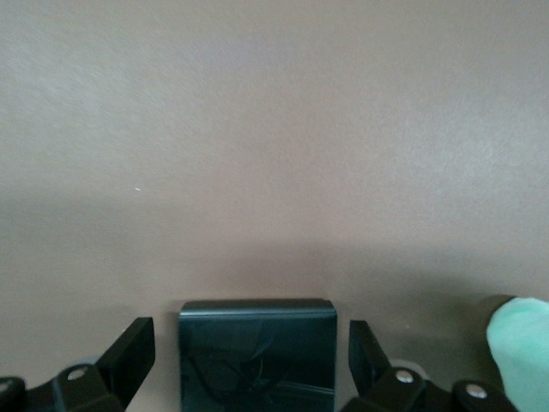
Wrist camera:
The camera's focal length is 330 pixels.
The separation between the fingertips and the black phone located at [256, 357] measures 0.6 in.
